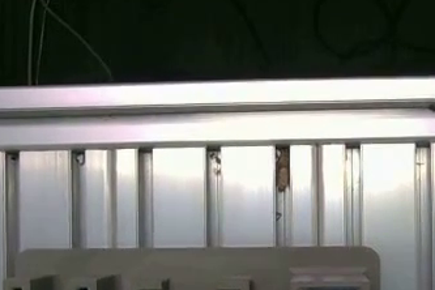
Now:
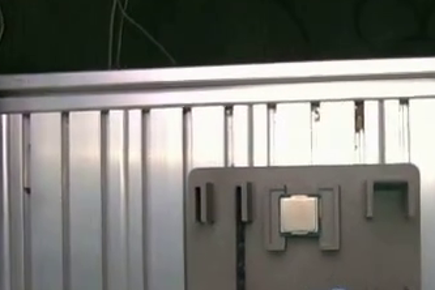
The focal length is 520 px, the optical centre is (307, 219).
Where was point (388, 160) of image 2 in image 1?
[328, 239]
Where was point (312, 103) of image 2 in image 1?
[209, 148]
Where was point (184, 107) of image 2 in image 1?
[8, 152]
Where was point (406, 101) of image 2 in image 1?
[357, 146]
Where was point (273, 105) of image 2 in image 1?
[148, 149]
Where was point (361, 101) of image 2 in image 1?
[285, 145]
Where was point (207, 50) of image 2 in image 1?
[143, 53]
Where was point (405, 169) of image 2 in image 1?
[355, 257]
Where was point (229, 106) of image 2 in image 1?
[78, 150]
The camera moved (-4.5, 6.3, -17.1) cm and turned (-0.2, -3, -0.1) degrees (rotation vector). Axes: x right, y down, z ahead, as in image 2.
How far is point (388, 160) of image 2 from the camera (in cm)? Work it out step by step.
Same point in image 1: (328, 239)
Lens distortion: small
Without the rotation = (328, 239) rotated by (0.2, 3, 0.1) degrees = (355, 237)
Shift in y = 237 - 160 = 77 px
Pixels from centre = 237 - 219 = 18 px
Depth = (focal length × move down - pixels from centre × move ahead) / shift = (520 × 6.3 - 18 × (-17.1)) / 77 = (3276 - (-307.8)) / 77 = 3583.8 / 77 = 46.5 cm
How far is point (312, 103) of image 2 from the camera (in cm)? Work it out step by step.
Same point in image 1: (209, 148)
Lens distortion: small
Without the rotation = (209, 148) rotated by (0.2, 3, 0.1) degrees = (237, 147)
Shift in x = 237 - 312 = -75 px
Pixels from centre = 237 - 307 = -70 px
Depth = (focal length × move right - pixels from centre × move ahead) / shift = (520 × (-4.5) - (-70) × (-17.1)) / (-75) = (-2340 - 1197) / (-75) = -3537 / (-75) = 47.2 cm
